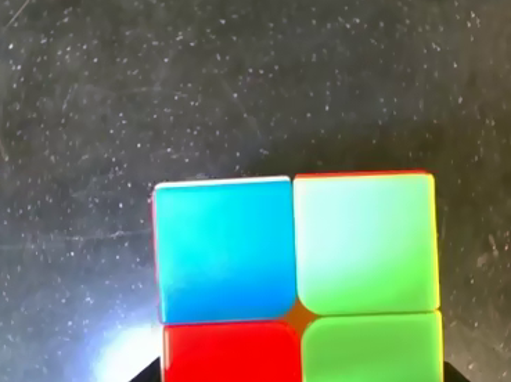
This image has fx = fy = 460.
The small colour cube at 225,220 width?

Something like 2.4 centimetres.

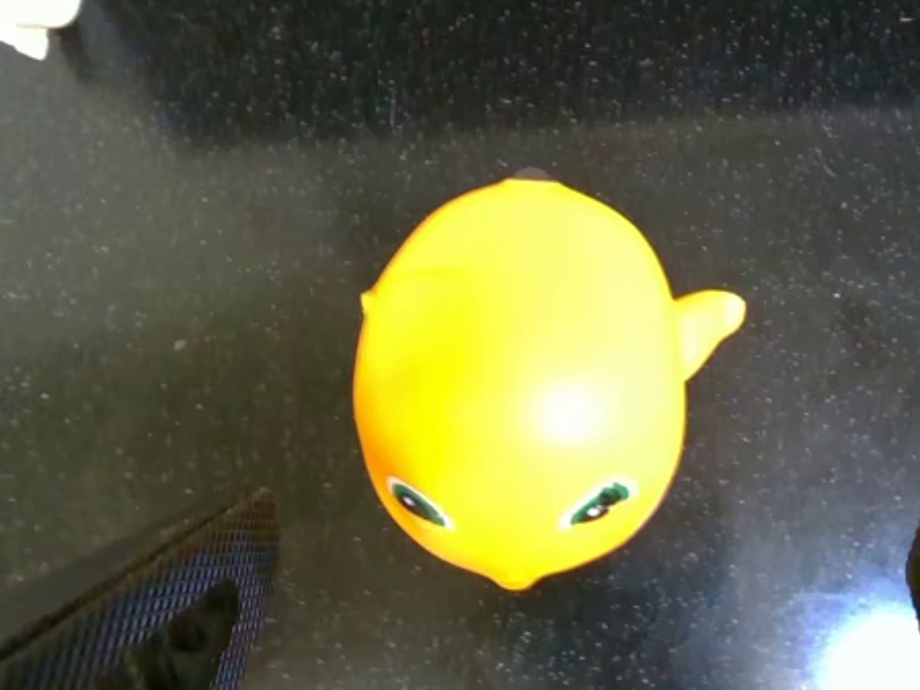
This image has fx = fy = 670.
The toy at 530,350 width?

Something like 5.9 centimetres.

